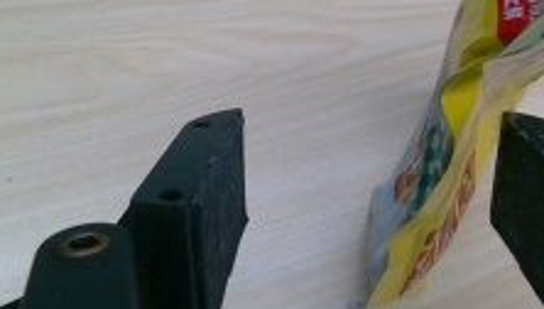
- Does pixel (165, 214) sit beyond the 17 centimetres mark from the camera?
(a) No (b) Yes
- a
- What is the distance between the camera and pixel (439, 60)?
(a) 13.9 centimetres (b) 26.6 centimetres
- b
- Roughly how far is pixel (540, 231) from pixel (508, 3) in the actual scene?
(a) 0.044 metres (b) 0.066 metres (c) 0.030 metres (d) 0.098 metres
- a
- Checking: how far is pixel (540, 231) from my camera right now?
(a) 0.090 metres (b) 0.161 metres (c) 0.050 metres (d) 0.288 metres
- a
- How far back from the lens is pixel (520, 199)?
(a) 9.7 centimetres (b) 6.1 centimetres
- a
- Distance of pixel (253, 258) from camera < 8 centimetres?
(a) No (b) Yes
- a
